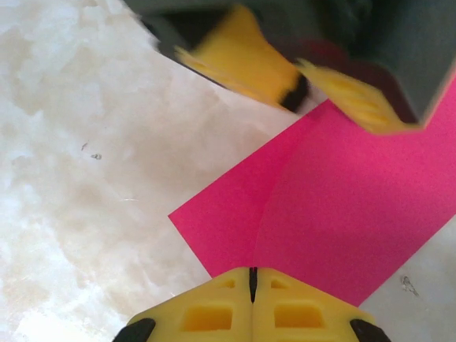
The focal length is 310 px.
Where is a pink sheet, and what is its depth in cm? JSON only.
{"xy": [331, 206], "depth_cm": 16.7}
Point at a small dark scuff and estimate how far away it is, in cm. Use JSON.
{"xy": [405, 280], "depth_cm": 15.8}
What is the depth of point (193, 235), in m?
0.16
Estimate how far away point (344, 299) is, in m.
0.15
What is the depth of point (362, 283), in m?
0.16
